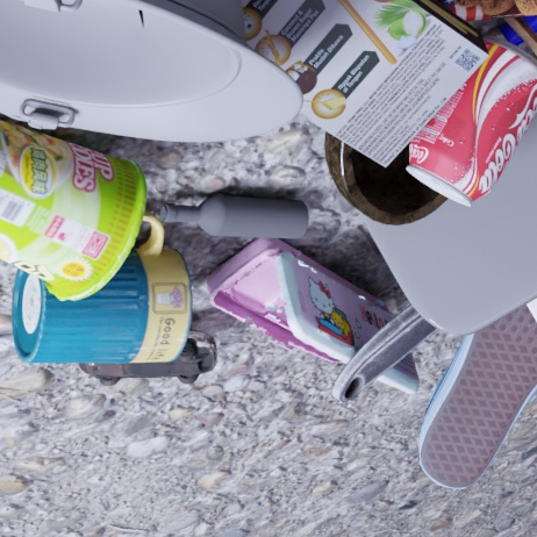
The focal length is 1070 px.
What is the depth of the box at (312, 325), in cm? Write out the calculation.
Opposite edges: (209, 274), (418, 386)
Actual size ≈ 19.7 cm
Size in pixels = √((418 − 209)² + (386 − 274)²) = 237 px
Distance = focal length × actual size / size in pixels = 1070 × 19.7 / 237 = 88.9 cm
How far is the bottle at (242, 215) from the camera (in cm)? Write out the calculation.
Opposite edges: (156, 211), (308, 222)
Actual size ≈ 11.3 cm
Size in pixels = √((308 − 156)² + (222 − 211)²) = 152 px
Distance = focal length × actual size / size in pixels = 1070 × 11.3 / 152 = 79.5 cm
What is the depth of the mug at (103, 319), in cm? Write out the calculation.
Opposite edges: (12, 294), (191, 294)
Actual size ≈ 12.7 cm
Size in pixels = 191 − 12 = 179 px
Distance = focal length × actual size / size in pixels = 1070 × 12.7 / 179 = 75.9 cm
